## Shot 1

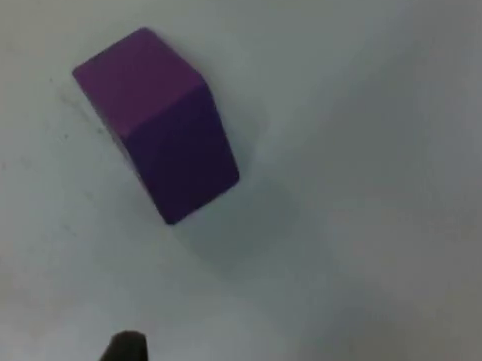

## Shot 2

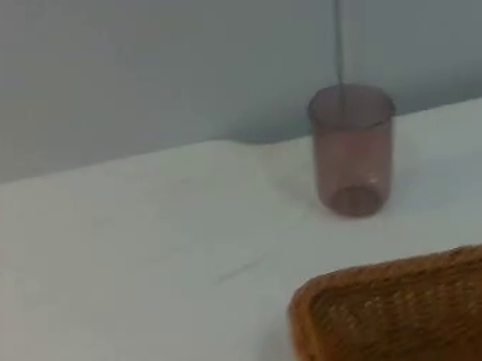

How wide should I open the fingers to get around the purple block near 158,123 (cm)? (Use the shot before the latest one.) 3.0 centimetres
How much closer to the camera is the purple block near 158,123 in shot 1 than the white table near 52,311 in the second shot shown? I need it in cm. 49.1 centimetres
